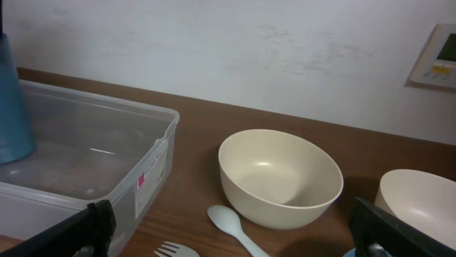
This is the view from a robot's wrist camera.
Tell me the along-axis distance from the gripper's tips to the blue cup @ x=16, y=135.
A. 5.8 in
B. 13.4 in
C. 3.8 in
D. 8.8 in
D.

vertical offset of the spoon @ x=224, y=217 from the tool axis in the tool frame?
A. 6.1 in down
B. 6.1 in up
A.

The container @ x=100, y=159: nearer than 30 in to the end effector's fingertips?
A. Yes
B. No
A.

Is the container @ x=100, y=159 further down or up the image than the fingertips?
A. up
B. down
A.

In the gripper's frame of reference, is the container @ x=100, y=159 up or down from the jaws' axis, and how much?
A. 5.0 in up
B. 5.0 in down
B.

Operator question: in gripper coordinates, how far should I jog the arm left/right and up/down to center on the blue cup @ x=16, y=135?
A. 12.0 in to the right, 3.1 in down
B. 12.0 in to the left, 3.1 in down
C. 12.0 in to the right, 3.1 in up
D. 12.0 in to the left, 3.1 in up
B.

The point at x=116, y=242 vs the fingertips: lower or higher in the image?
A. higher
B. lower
B.

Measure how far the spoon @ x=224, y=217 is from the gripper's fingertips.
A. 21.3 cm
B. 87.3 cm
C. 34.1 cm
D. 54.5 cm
A.

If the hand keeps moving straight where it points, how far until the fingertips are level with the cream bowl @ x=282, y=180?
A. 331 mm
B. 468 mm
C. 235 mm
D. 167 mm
C.

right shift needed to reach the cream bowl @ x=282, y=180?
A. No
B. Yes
B.

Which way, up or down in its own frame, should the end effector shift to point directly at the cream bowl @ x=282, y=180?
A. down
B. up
A.

